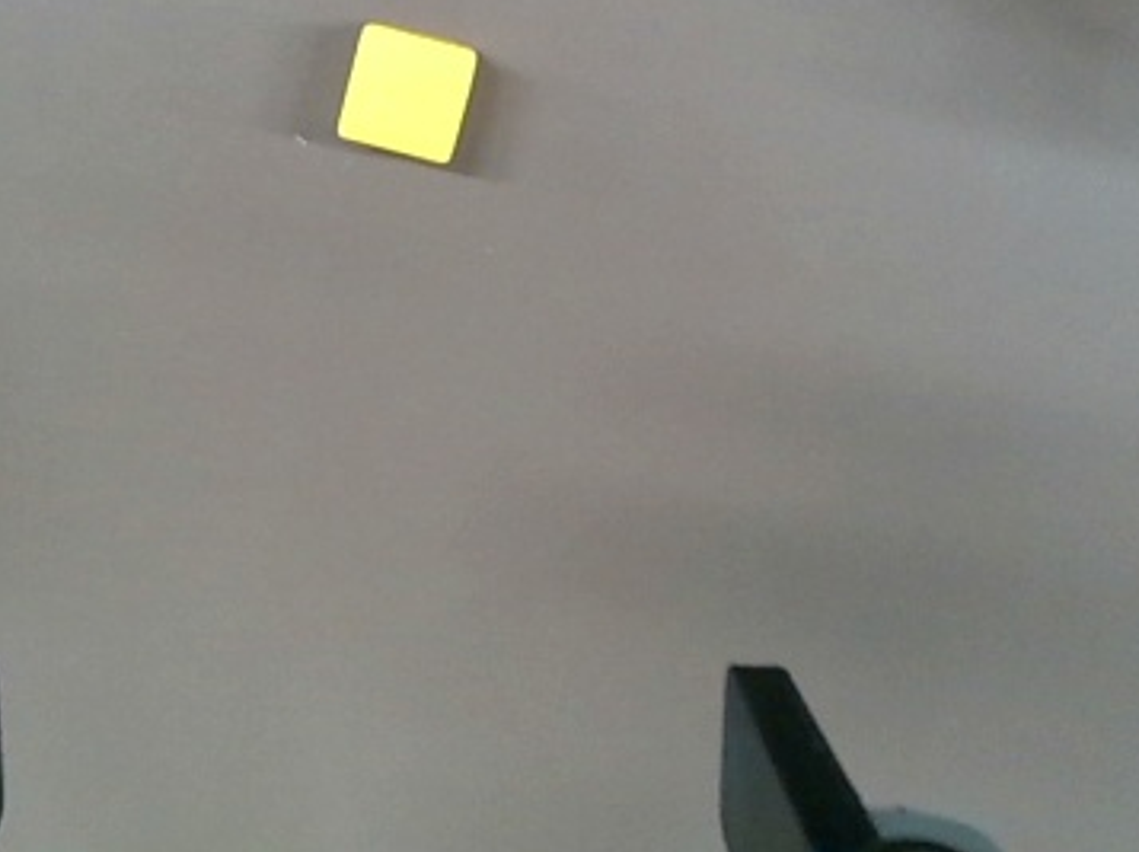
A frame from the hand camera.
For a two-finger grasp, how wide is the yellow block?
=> About 4.8 cm.
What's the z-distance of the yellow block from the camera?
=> 52.2 cm, roughly.
